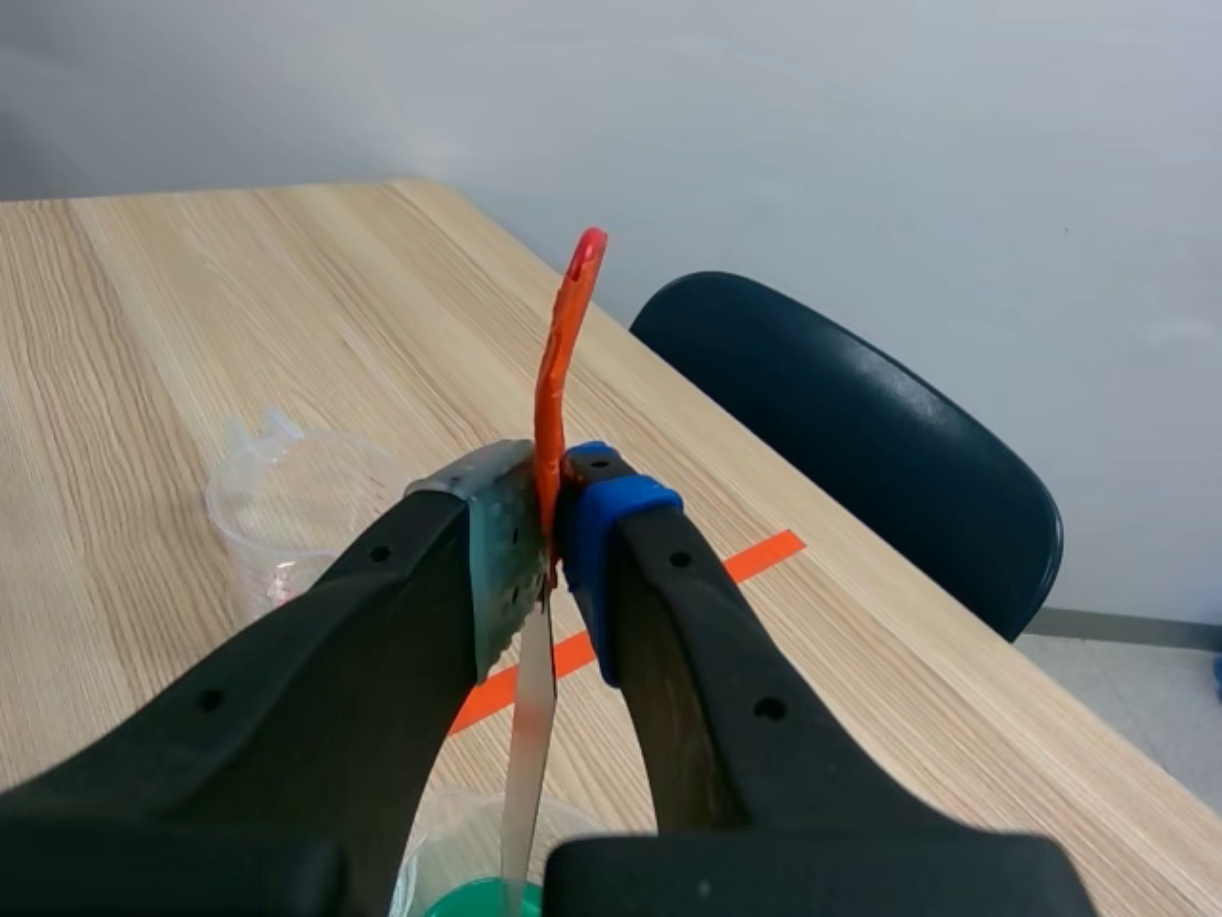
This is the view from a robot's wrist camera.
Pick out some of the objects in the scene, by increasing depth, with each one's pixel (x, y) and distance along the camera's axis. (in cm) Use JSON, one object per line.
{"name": "clear plastic cup", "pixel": [451, 866], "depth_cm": 33.4}
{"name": "orange tape strip", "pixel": [571, 654], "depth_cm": 43.4}
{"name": "clear plastic cup", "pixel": [285, 501], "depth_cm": 47.6}
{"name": "dark blue chair", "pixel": [875, 436], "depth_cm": 62.5}

